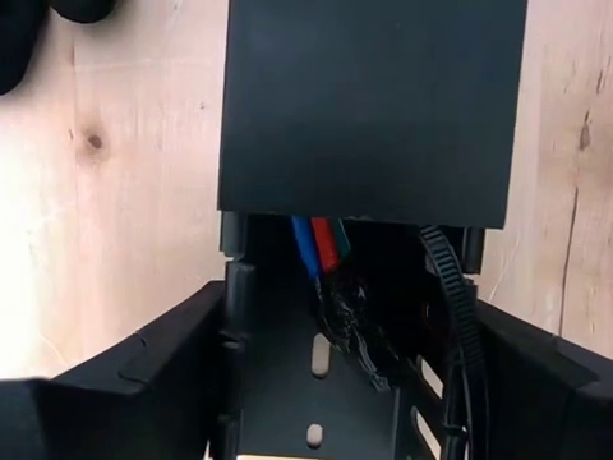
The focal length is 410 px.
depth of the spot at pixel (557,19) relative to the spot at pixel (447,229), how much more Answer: approx. 1.4 inches
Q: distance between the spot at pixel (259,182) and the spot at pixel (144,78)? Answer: approx. 2.5 inches
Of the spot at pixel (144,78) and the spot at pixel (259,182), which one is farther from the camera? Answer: the spot at pixel (144,78)
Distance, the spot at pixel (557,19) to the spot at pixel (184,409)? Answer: approx. 5.4 inches
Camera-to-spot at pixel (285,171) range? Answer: approx. 3.0 inches
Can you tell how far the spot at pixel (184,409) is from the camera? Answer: approx. 2.9 inches
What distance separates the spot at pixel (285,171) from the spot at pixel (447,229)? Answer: approx. 1.3 inches
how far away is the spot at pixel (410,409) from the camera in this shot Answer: approx. 4.0 inches
